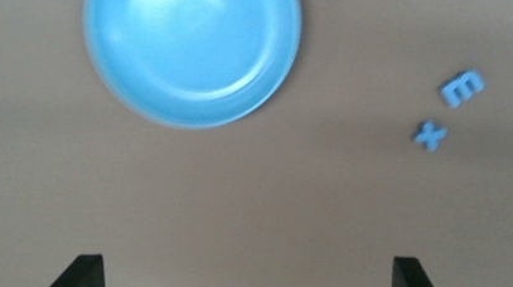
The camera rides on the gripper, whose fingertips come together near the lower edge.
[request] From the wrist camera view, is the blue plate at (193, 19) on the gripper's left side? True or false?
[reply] True
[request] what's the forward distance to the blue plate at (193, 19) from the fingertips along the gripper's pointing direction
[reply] ~13 in
